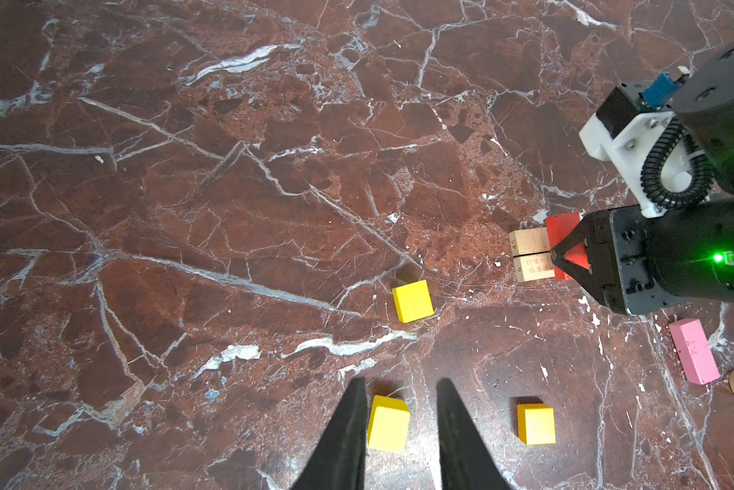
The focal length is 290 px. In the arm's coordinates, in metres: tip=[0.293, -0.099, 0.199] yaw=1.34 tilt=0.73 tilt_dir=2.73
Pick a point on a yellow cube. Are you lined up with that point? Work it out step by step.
Yellow cube: at (388, 423)
Spot straight below the gripper: (369, 340)
Gap right in the picture: about 0.016 m
Gap up in the picture: about -0.059 m
Picture right, in the arm's axes = (cos(yaw), sin(yaw)) = (cos(1.34), sin(1.34)) = (0.229, 0.973)
Picture up, in the arm's axes = (-sin(yaw), cos(yaw)) = (-0.973, 0.229)
Move = gap right * picture right + gap up * picture up = 0.016 * (0.229, 0.973) + (-0.059) * (-0.973, 0.229) = (0.061, 0.002) m
Target = tip + move = (0.293, -0.099) + (0.061, 0.002) = (0.354, -0.097) m
Distance to move = sqrt(0.061^2 + 0.002^2) = 0.061 m
Lined up (within 0.02 m)? 0.061 >= 0.02, so no
